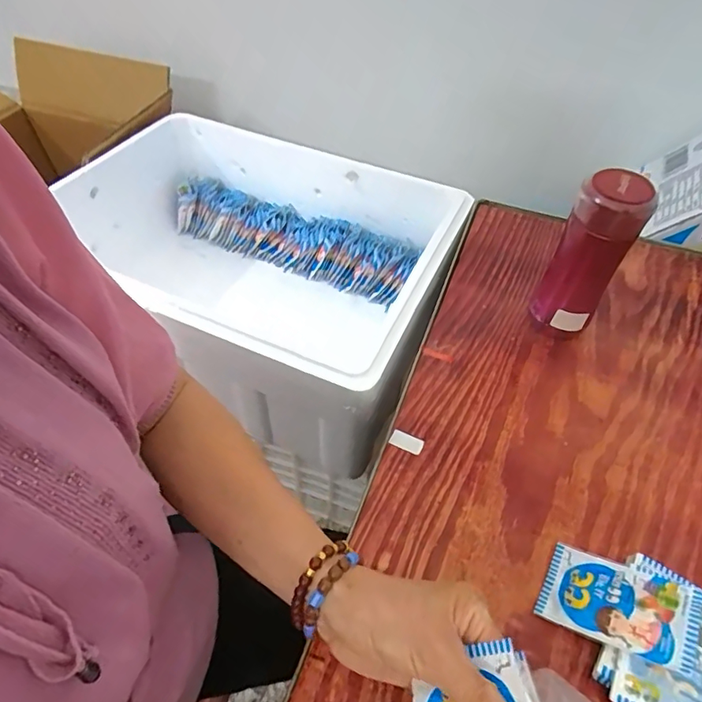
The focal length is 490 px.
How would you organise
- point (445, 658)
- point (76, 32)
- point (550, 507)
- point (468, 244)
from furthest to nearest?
point (76, 32) → point (468, 244) → point (550, 507) → point (445, 658)

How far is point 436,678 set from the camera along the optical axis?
0.260 m

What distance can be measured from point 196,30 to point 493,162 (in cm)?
69.6

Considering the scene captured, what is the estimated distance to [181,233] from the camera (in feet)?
3.111

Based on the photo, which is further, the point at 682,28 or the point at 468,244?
the point at 468,244

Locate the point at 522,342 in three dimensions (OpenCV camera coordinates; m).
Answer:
(0.205, -0.010, 0.584)

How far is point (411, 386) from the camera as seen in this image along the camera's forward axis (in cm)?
52.9

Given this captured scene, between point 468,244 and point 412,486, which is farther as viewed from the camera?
point 468,244

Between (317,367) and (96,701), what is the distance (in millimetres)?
328

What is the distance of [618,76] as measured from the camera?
25.54 inches

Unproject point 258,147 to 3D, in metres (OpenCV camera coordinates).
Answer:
(-0.163, -0.358, 0.857)

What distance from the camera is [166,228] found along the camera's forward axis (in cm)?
94.4

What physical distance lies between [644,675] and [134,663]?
34.3 centimetres

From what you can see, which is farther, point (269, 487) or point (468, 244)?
point (468, 244)

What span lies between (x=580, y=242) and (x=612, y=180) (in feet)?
0.212

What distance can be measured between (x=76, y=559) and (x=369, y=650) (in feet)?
0.537

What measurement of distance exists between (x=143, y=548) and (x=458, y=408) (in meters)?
0.332

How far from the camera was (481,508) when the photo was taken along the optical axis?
0.448m

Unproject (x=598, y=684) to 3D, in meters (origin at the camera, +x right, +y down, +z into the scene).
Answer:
(0.184, 0.249, 0.364)

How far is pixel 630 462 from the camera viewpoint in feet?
1.568

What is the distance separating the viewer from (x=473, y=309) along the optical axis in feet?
2.014

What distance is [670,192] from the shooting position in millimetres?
740

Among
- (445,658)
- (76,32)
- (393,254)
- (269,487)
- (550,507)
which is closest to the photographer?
(445,658)
